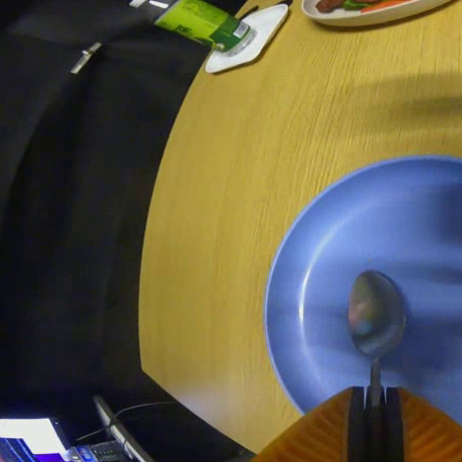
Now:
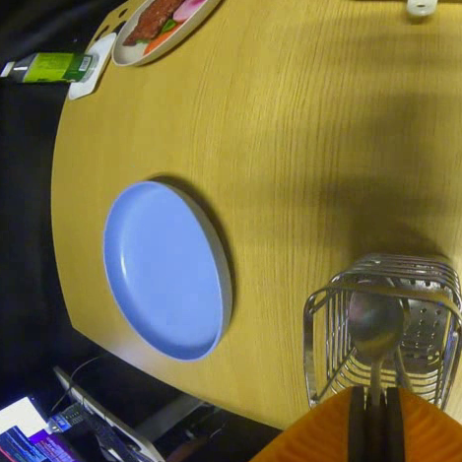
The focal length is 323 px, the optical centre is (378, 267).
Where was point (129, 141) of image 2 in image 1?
[341, 111]
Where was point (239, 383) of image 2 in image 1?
out of view
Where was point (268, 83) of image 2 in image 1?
out of view
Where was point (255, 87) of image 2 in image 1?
out of view
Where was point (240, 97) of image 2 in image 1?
out of view
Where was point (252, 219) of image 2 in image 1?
out of view
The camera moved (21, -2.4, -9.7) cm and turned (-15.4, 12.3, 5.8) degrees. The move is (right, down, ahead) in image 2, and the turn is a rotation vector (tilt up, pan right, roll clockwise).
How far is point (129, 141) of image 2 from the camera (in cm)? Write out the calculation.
Same point in image 1: (341, 111)
Lens distortion: too large to triangulate
Estimated depth: about 27.7 cm
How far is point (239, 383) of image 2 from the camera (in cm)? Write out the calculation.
Same point in image 1: out of view, so can't triangulate
Estimated depth: about 32.9 cm
